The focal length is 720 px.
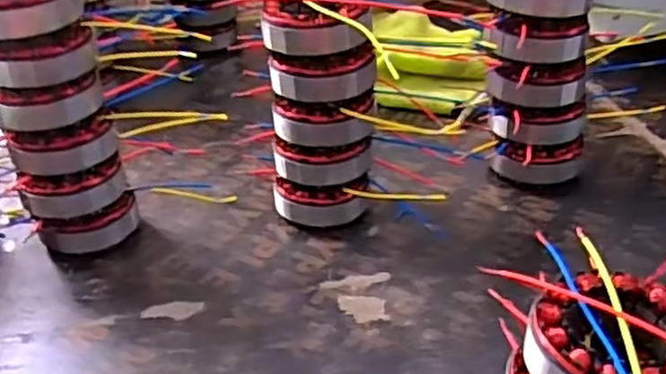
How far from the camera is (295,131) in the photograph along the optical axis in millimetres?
596

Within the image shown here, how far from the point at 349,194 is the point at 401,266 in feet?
0.262

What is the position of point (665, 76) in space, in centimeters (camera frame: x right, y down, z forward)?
(39.4, -13.0, 85.7)

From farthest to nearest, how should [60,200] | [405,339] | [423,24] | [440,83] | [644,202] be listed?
[423,24]
[440,83]
[644,202]
[60,200]
[405,339]

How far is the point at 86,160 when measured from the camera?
575 millimetres

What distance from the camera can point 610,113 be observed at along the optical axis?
30.35 inches

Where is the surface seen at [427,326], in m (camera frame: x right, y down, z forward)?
(0.070, 0.104, 0.530)

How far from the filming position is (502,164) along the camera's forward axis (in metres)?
0.679

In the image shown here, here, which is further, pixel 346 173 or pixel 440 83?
pixel 440 83

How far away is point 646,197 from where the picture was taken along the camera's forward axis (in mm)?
650

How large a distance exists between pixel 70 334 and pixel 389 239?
10.65 inches

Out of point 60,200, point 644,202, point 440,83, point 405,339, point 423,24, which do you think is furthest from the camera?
point 423,24

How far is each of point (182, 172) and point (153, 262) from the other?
14.9cm

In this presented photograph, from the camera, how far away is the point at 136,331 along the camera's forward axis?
21.12 inches

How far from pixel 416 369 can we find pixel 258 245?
0.193m

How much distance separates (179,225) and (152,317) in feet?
0.378

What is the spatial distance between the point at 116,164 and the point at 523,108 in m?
0.356

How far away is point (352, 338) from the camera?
1.717ft

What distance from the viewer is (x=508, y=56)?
61.2cm

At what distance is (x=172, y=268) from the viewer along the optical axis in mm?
597

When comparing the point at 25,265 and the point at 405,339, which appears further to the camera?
the point at 25,265

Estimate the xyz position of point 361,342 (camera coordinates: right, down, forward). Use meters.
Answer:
(0.021, 0.114, 0.519)
